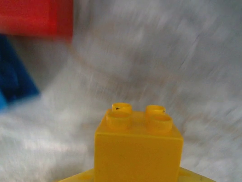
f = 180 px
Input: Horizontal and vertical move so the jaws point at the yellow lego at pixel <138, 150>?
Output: right 0.1 in and up 1.2 in
